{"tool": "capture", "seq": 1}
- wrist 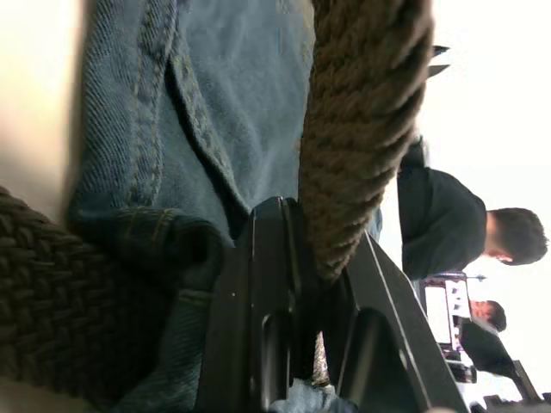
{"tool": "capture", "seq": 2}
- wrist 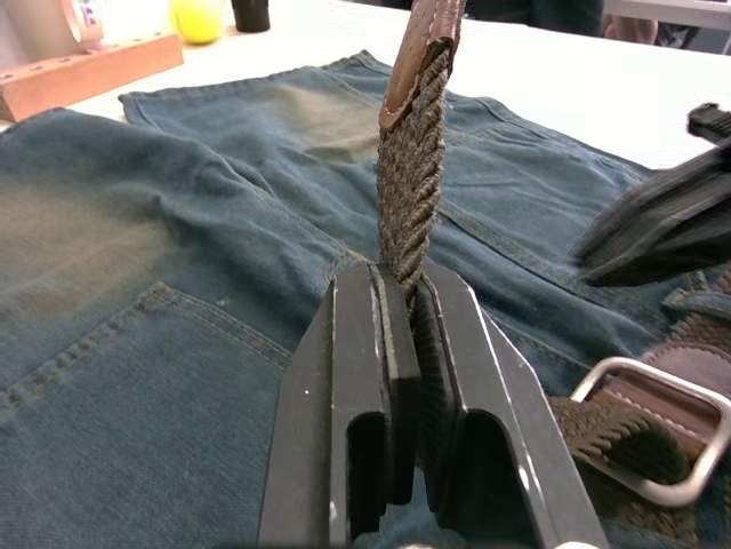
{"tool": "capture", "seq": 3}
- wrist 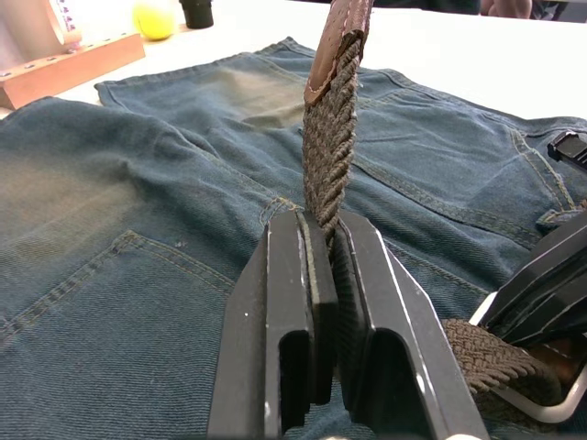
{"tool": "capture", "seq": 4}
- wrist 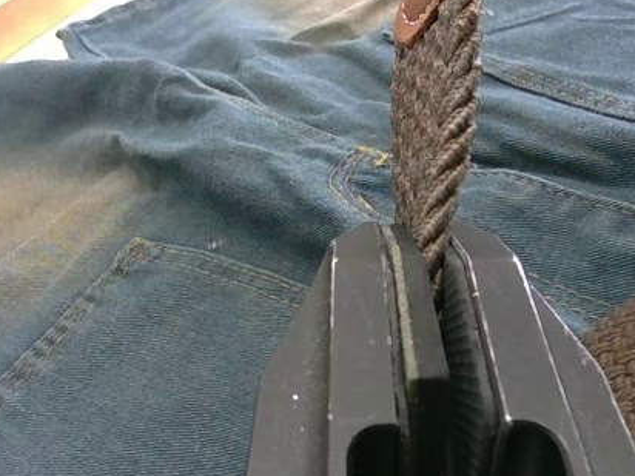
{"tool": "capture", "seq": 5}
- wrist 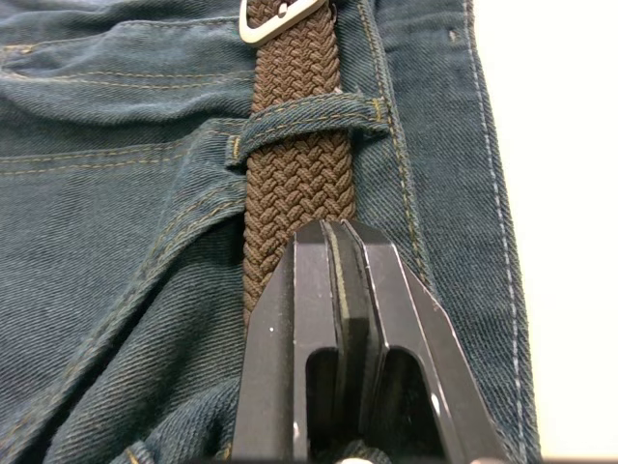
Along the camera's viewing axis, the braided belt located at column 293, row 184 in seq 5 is 4.0 inches out.
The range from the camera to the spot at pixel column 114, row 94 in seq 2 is 18.6 inches.
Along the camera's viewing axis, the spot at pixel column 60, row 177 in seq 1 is 3.6 inches out.
